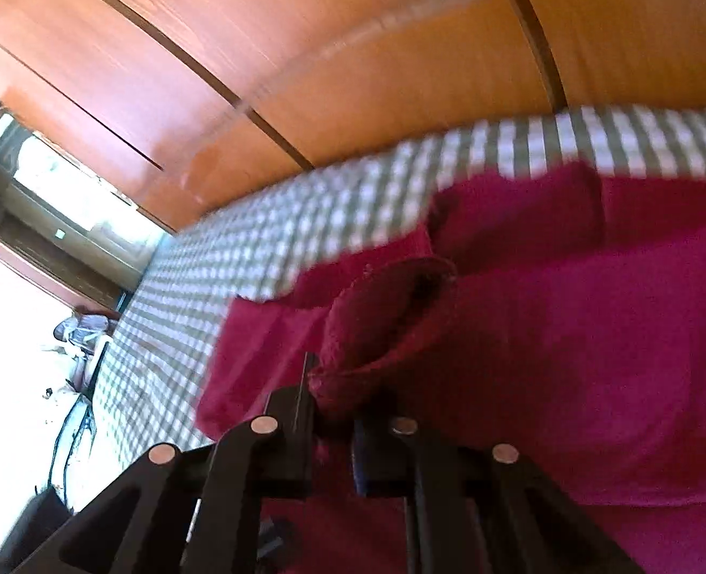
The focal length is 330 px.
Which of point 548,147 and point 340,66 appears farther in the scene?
point 340,66

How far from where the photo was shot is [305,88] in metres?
0.335

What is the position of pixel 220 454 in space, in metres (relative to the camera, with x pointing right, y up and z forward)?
(-0.031, -0.041, 0.068)

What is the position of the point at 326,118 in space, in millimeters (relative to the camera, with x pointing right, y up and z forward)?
(-30, 208, 373)

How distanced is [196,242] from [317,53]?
0.486 meters

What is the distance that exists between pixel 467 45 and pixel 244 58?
25.1 centimetres

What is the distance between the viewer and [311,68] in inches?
12.06

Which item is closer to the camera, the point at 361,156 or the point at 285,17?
the point at 285,17

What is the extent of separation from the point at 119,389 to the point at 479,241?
2.387 feet

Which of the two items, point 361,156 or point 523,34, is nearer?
point 523,34

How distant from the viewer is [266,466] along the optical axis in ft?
0.235

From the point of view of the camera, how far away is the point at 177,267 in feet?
2.120

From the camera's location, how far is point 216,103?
15.59 inches

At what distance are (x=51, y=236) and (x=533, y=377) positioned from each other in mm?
4304

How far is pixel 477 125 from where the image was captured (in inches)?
11.79

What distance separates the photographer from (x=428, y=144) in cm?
32.9

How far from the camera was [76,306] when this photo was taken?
197.9cm
